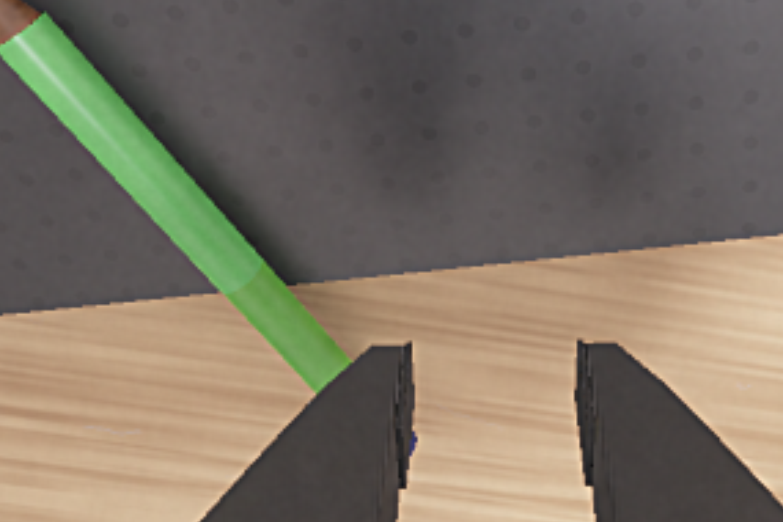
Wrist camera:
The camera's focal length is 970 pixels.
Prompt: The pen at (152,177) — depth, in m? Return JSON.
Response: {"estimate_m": 0.15}

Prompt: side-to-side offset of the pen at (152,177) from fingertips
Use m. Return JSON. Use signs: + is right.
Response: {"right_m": -0.05}

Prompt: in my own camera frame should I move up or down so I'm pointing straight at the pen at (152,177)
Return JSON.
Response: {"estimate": "up"}

